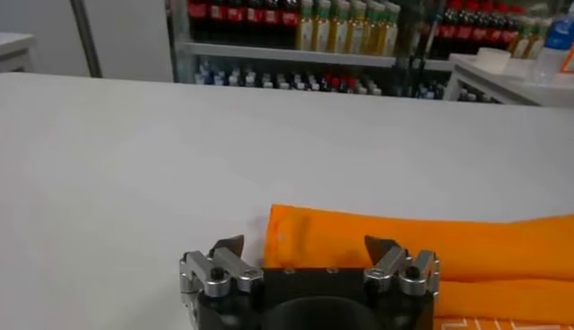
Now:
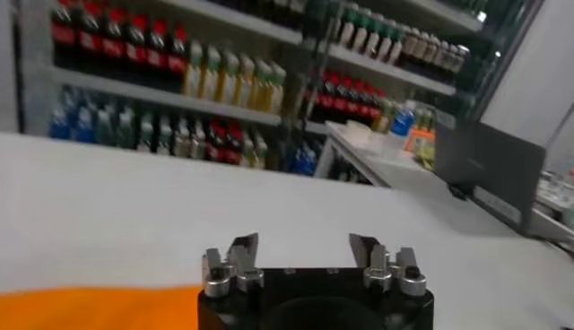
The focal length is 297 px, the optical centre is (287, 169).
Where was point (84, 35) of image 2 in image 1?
[213, 7]
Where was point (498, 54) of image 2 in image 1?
out of view
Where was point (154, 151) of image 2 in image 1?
hidden
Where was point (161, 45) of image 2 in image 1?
[276, 2]
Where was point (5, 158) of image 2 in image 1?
[206, 100]
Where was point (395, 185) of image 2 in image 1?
[557, 106]
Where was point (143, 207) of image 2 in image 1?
[317, 129]
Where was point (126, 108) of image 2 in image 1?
[249, 71]
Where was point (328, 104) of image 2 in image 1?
[450, 34]
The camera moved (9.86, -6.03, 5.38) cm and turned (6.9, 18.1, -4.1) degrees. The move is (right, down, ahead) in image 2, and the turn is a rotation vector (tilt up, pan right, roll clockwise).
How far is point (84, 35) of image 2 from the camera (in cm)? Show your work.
Match in image 1: (213, 7)
Lens distortion: small
Corrected for the turn = (213, 7) rotated by (-6.9, -18.1, 4.1) degrees = (122, 25)
Disparity in x = 122 − 84 = 38 px
Pixels from centre = 122 − 287 = -165 px
Depth = (focal length × move right − pixels from centre × move ahead) ÷ disparity = (297 × 9.86 − (-165) × 5.38) ÷ 38 = (2928.42 − (-887.7)) ÷ 38 = 3816.12 ÷ 38 = 100.4 cm
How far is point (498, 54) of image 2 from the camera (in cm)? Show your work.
Match in image 1: out of view, so can't triangulate
Depth by eye ≈ 151.3 cm
